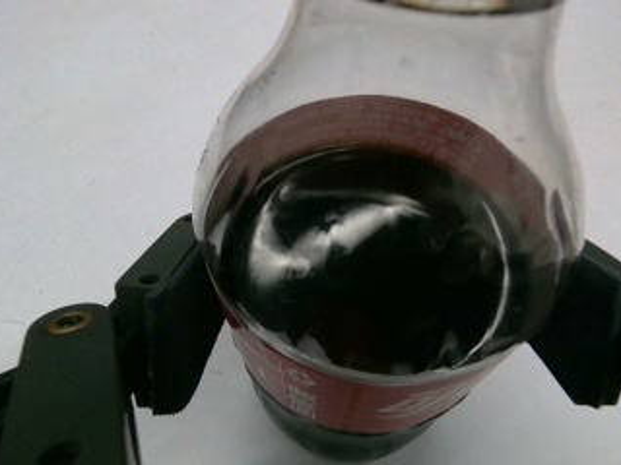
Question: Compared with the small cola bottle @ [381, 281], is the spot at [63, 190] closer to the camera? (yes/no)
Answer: No.

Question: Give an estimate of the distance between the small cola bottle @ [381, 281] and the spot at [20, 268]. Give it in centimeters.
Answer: 18.2 centimeters.

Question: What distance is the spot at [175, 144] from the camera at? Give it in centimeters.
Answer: 22.9 centimeters.

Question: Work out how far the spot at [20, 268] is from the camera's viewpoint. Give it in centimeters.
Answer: 18.8 centimeters.

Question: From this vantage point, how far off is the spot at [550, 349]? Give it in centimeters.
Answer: 8.9 centimeters.

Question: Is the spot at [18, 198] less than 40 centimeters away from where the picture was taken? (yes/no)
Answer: Yes.

